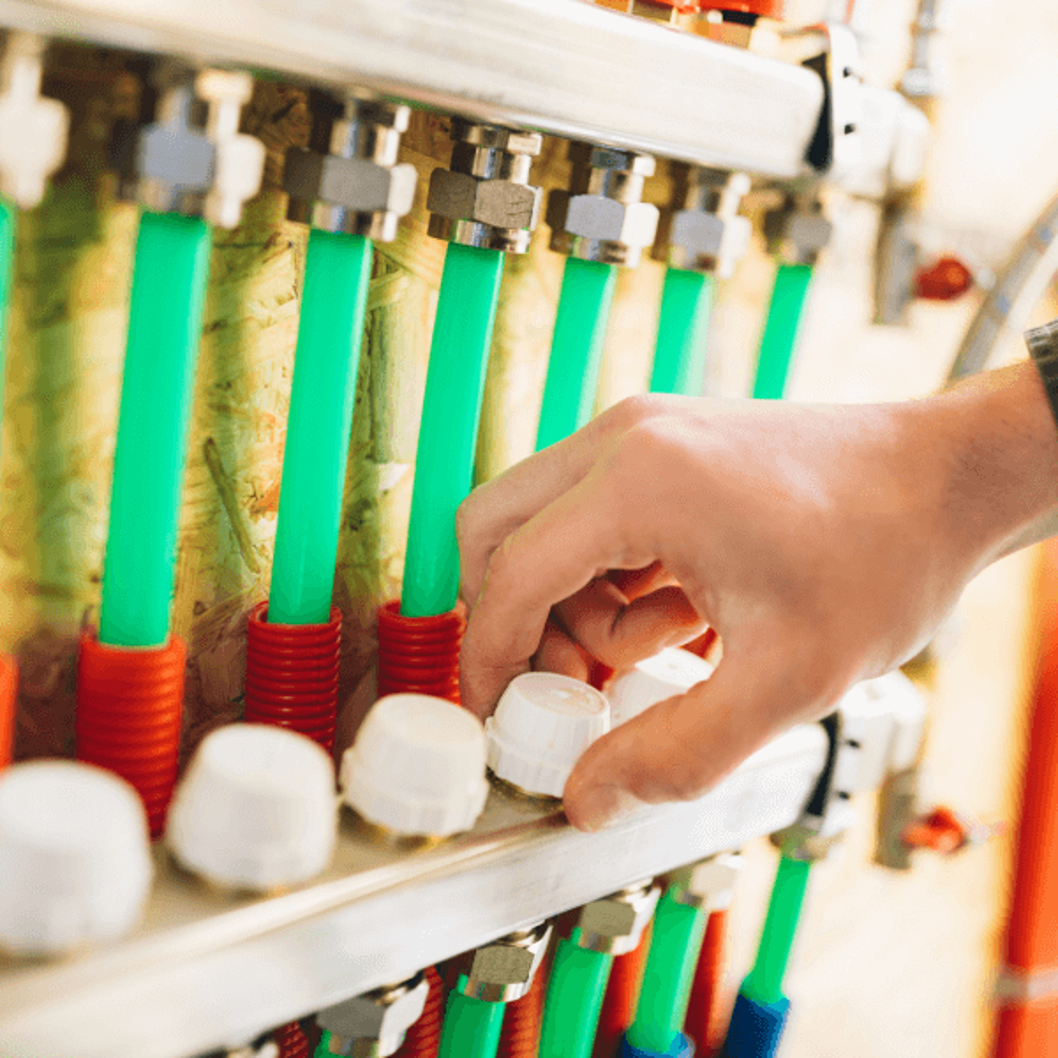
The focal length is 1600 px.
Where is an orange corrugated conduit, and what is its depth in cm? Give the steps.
Pixel: (709, 990)
Edges: (702, 1057), (718, 908)
Span in pixels = sqrt((718 - 702)^2 + (1057 - 908)^2) = 150 px
Actual span: about 5.2 cm
Depth = focal length * actual span / span in pixels = 1600 * 5.2 / 150 = 55.5 cm
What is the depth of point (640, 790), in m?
0.39
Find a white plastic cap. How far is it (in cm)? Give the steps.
Pixel: (254, 808)
Edges: (180, 861), (328, 757)
Span in pixels = sqrt((328 - 180)^2 + (861 - 757)^2) = 181 px
Actual span: about 3.9 cm
Depth = focal length * actual span / span in pixels = 1600 * 3.9 / 181 = 34.5 cm
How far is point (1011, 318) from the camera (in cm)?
55.2
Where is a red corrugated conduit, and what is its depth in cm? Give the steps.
Pixel: (133, 716)
Edges: (119, 648), (156, 836)
Span in pixels = sqrt((156 - 119)^2 + (836 - 648)^2) = 192 px
Actual span: about 4.6 cm
Depth = focal length * actual span / span in pixels = 1600 * 4.6 / 192 = 38.3 cm
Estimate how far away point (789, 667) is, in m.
0.38
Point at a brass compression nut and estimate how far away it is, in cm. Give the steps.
Pixel: (353, 173)
Edges: (323, 230), (392, 103)
Span in pixels = sqrt((392 - 323)^2 + (230 - 103)^2) = 145 px
Actual span: about 3.4 cm
Depth = focal length * actual span / span in pixels = 1600 * 3.4 / 145 = 37.5 cm
